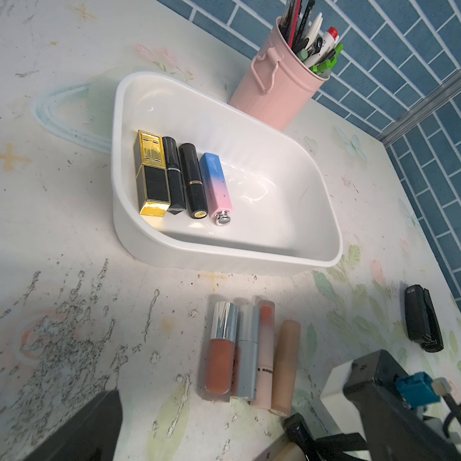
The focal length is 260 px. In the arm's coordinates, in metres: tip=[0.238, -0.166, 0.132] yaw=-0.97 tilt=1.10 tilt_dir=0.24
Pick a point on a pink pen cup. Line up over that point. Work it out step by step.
Pink pen cup: at (277, 87)
Going straight down, the gripper lands at: (140, 399)
Offset right in the picture ≈ 0.088 m
Offset up in the picture ≈ 0.325 m
Picture right, in the arm's axes = (cos(yaw), sin(yaw)) = (cos(-0.97), sin(-0.97)) = (0.565, -0.825)
Picture up, in the arm's axes = (-sin(yaw), cos(yaw)) = (0.825, 0.565)
Move = offset right · picture right + offset up · picture up = 0.088 · (0.565, -0.825) + 0.325 · (0.825, 0.565) = (0.318, 0.111) m
New position = tip + move = (0.238, -0.166) + (0.318, 0.111) = (0.556, -0.055) m
Distance to move = √(0.318² + 0.111²) = 0.337 m
Already lined up (within 0.02 m)? 0.337 ≥ 0.02, so no
